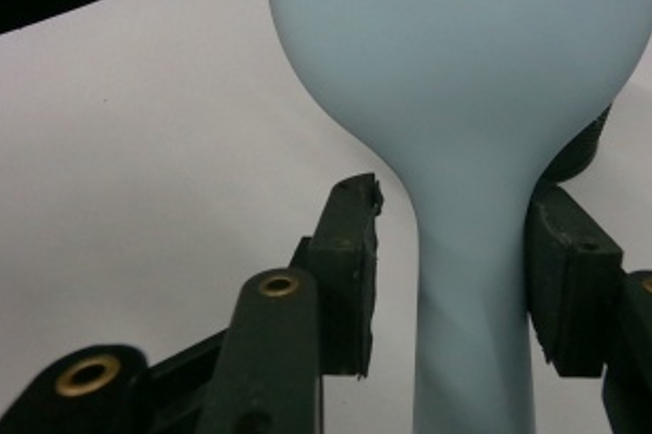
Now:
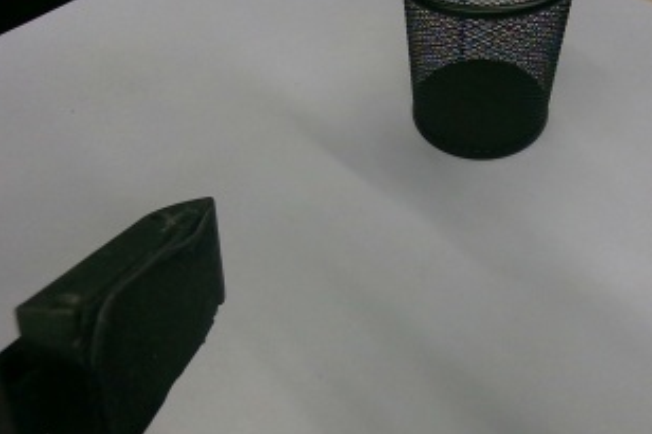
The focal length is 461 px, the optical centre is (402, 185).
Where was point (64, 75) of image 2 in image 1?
[100, 64]
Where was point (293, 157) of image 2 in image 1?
[327, 167]
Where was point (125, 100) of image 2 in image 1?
[159, 94]
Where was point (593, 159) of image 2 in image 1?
[646, 197]
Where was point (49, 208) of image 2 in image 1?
[70, 196]
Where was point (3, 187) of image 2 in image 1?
[25, 171]
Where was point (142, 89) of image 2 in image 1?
[177, 85]
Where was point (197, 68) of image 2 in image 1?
[235, 69]
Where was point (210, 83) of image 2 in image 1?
[247, 85]
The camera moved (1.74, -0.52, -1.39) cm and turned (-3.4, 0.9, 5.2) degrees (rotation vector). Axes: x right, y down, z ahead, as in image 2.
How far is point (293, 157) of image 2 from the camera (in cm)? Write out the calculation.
Match in image 1: (327, 167)
Lens distortion: small
With the camera's turn undone = (327, 167) rotated by (3.4, -0.9, -5.2) degrees = (317, 147)
Parallax in x = 317 - 293 = 24 px
Pixels from centre = 317 - 402 = -85 px
Depth = (focal length * move right - pixels from centre * move ahead) / parallax = (461 * 1.74 - (-85) * (-1.39)) / 24 = (802.14 - 118.15) / 24 = 683.99 / 24 = 28.5 cm
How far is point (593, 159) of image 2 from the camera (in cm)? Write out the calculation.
Match in image 1: (646, 197)
Lens distortion: small
With the camera's turn undone = (646, 197) rotated by (3.4, -0.9, -5.2) degrees = (636, 148)
Parallax in x = 636 - 593 = 43 px
Pixels from centre = 636 - 402 = 234 px
Depth = (focal length * move right - pixels from centre * move ahead) / parallax = (461 * 1.74 - 234 * (-1.39)) / 43 = (802.14 - (-325.26)) / 43 = 1127.4 / 43 = 26.2 cm
